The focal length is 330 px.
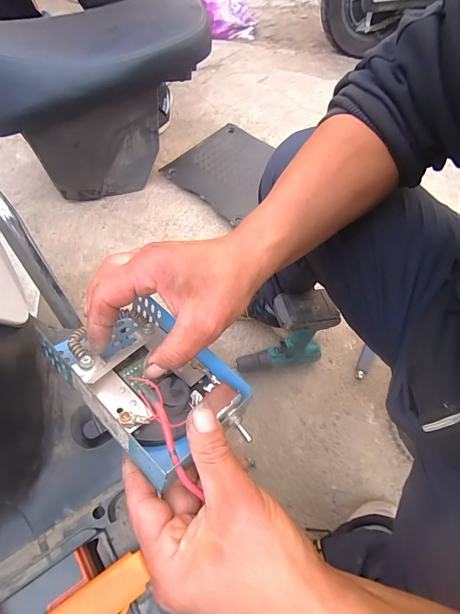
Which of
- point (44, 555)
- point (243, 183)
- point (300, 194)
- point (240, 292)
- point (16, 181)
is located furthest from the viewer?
point (16, 181)

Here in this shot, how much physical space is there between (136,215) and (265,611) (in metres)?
0.907

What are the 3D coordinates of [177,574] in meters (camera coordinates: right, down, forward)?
(-0.028, 0.145, 0.179)

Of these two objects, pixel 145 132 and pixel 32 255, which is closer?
pixel 32 255

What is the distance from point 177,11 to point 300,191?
0.692 meters

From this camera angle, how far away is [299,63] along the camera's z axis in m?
1.257

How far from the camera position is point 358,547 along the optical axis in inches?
17.65

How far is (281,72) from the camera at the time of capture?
1219mm

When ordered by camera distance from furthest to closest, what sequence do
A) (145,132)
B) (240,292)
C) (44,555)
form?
1. (145,132)
2. (44,555)
3. (240,292)

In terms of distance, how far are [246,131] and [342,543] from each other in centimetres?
108.3

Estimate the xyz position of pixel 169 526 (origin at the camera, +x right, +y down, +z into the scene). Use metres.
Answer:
(-0.036, 0.132, 0.199)

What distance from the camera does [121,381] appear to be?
260mm

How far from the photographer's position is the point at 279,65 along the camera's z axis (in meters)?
1.248

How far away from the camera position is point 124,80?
2.324ft

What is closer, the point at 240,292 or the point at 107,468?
the point at 240,292

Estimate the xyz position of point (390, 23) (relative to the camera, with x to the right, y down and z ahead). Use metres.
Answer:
(0.590, -1.043, 1.216)

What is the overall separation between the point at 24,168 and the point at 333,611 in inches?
51.45

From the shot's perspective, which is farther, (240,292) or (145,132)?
(145,132)

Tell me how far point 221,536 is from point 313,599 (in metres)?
0.055

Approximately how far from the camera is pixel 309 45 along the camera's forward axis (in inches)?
52.74

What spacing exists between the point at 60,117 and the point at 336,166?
0.736 meters

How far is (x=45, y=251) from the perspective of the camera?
910 mm

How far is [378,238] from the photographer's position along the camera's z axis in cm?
39.2
